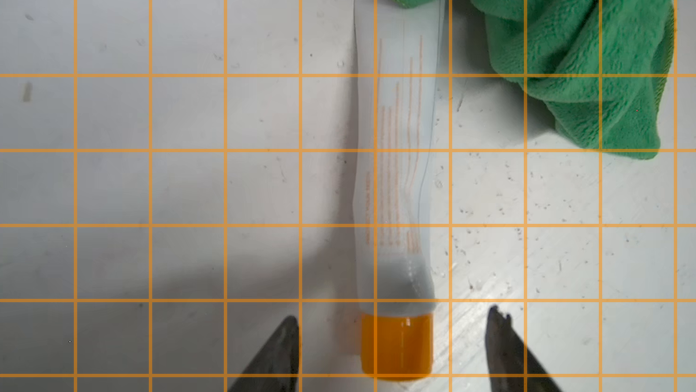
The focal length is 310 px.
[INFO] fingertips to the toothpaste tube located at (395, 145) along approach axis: 6.3 cm.
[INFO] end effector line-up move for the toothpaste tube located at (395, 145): Right by 0.2 cm; up by 2.7 cm.
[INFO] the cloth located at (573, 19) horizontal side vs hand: Right.
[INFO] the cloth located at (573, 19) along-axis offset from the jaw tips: 6.1 cm.
